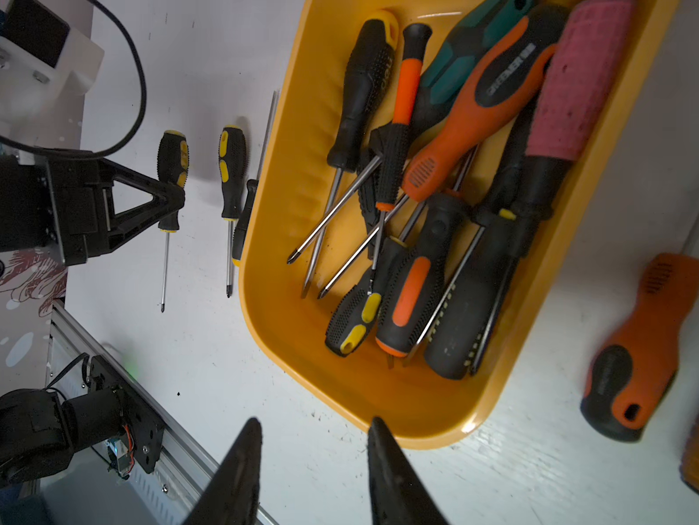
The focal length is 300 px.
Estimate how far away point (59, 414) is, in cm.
35.1
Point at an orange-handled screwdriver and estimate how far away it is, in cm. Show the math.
Position in the image: (507, 76)
Edges: (465, 81), (508, 121)
Size in pixels = √((508 − 465)² + (121 − 81)²) = 59 px
Actual size ≈ 2.9 cm
Distance from the camera = focal length × actual size / size in pixels = 300 × 2.9 / 59 = 14.7 cm
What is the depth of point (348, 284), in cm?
23.1
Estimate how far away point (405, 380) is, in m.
0.18
